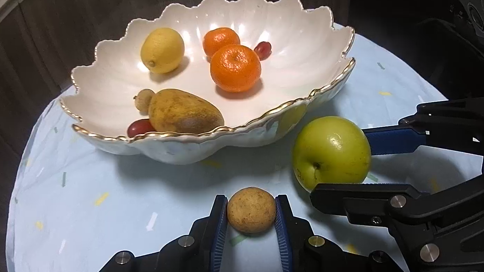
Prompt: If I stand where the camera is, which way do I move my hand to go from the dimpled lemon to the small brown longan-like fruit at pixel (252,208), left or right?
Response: right

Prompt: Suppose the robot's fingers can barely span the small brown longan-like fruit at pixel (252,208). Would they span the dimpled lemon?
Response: no

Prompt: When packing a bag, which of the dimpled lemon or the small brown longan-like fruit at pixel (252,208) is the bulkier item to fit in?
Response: the dimpled lemon

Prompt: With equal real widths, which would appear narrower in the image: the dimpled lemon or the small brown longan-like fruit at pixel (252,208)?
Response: the dimpled lemon

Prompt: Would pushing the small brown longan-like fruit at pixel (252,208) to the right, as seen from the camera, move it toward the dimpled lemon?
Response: no

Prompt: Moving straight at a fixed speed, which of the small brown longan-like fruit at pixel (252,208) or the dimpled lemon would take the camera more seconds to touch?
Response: the dimpled lemon

